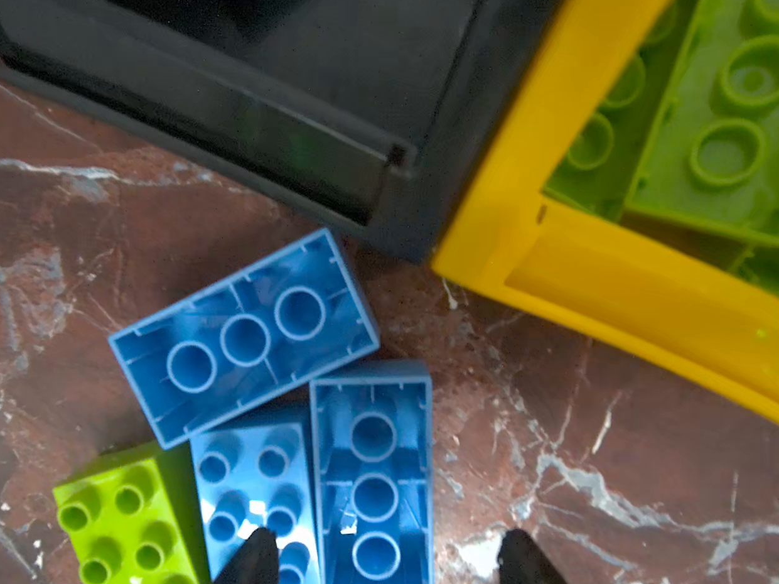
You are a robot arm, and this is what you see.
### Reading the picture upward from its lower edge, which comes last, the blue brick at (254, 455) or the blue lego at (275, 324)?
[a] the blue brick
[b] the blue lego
b

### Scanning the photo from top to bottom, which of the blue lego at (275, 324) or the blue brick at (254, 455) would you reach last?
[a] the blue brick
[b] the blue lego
a

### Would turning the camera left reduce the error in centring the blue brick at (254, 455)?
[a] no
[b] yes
b

